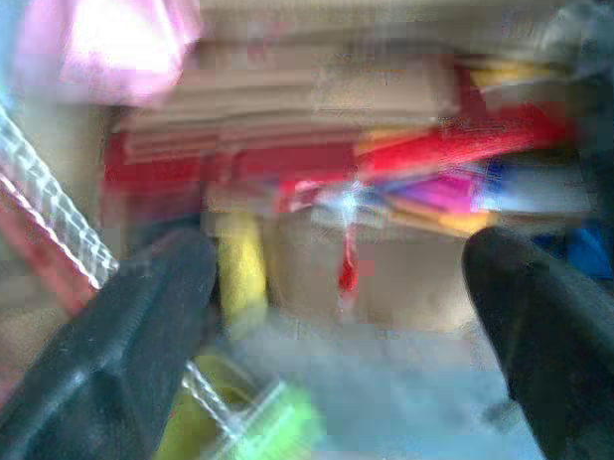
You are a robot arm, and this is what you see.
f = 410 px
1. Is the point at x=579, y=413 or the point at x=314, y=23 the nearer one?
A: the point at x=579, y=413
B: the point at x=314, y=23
A
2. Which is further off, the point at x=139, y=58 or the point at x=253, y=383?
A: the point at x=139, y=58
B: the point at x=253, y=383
B
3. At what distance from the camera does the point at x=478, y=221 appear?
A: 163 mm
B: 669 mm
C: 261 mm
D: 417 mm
D
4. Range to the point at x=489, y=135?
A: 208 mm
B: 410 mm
B
